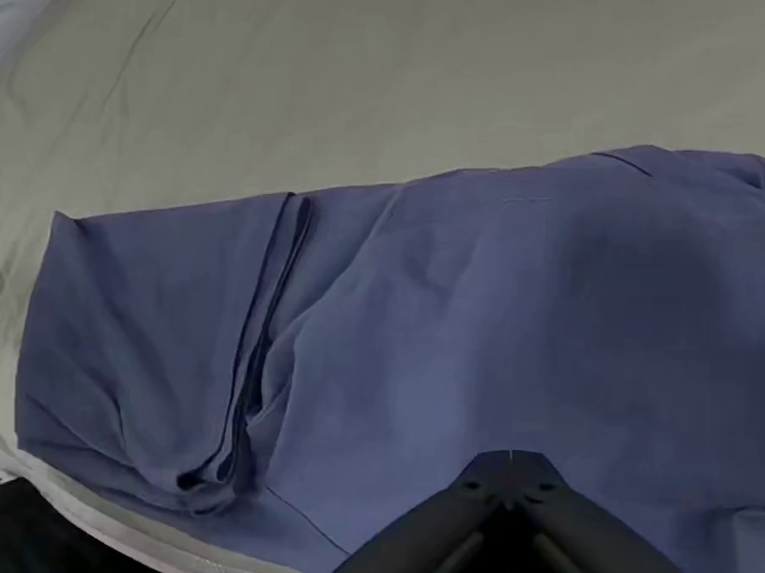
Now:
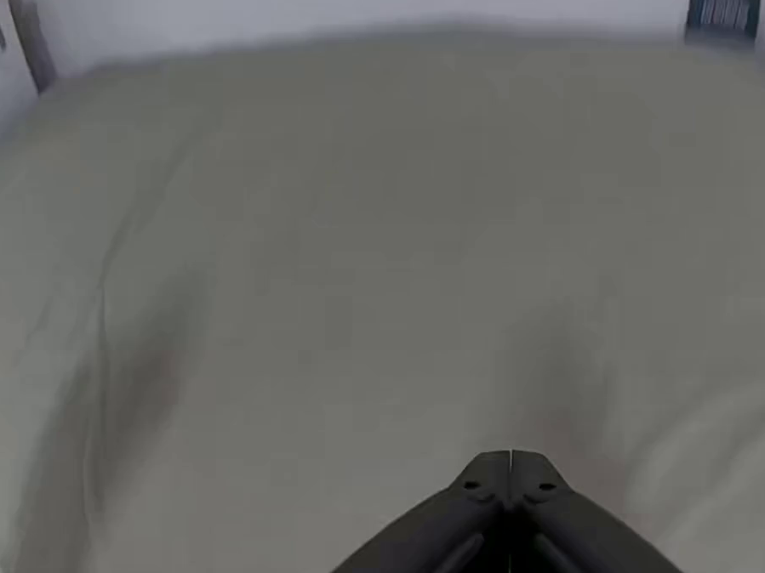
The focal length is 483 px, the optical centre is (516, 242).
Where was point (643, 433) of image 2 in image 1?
[634, 62]
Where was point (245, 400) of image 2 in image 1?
[246, 98]
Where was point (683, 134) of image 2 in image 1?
out of view
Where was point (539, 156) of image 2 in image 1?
out of view
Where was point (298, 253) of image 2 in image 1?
out of view
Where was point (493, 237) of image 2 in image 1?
out of view
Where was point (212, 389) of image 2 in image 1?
[217, 100]
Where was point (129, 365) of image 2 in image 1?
[148, 112]
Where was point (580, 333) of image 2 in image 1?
out of view
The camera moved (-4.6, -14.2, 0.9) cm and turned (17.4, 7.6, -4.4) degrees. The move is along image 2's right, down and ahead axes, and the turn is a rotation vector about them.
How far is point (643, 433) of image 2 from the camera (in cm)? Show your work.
Same point in image 1: (634, 62)
Lens distortion: too large to triangulate
Depth ≈ 29.4 cm
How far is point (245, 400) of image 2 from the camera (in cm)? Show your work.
Same point in image 1: (246, 98)
Lens distortion: too large to triangulate
Depth ≈ 29.7 cm
